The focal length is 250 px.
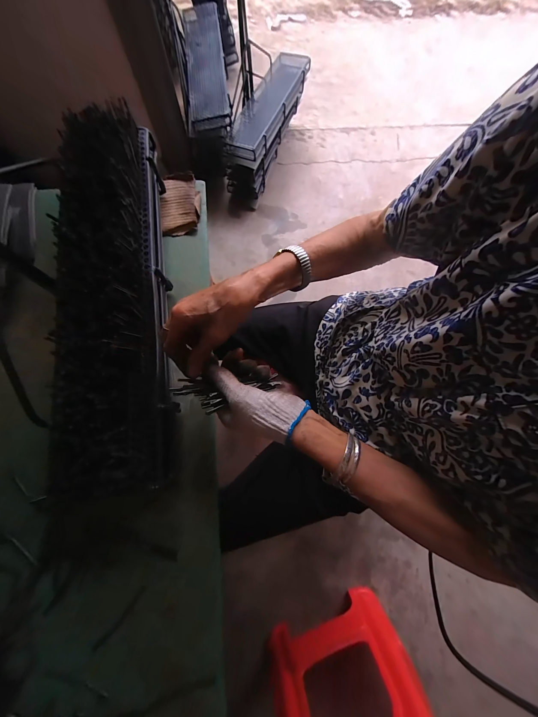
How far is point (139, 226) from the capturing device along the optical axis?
39.7cm

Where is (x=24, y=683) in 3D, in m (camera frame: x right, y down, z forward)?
(-0.300, 0.399, 0.313)

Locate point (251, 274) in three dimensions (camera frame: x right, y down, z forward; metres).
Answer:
(-0.020, -0.093, 0.284)

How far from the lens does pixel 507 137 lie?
159 millimetres

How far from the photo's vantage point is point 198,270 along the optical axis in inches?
20.65

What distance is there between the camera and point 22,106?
1.047 metres

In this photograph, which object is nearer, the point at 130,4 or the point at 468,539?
the point at 468,539

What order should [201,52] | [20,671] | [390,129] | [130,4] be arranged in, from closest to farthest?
[20,671]
[130,4]
[201,52]
[390,129]

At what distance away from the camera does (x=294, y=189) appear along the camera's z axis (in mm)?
1297

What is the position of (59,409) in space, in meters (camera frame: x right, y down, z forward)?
(-0.252, 0.061, 0.307)

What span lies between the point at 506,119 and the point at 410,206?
87 millimetres

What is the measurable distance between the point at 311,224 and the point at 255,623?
1.571 metres

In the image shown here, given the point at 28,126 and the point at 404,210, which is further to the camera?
the point at 28,126

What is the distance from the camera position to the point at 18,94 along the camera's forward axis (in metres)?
1.015

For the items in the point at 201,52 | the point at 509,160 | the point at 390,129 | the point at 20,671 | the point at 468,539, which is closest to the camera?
the point at 509,160

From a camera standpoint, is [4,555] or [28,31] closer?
[4,555]

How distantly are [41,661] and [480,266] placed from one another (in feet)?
2.142

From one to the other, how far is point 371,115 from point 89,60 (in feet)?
4.494

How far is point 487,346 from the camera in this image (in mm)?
188

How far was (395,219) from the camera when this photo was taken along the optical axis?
0.267 m

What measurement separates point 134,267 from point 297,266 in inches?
8.98

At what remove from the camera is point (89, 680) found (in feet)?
1.080

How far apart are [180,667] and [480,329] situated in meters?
0.521
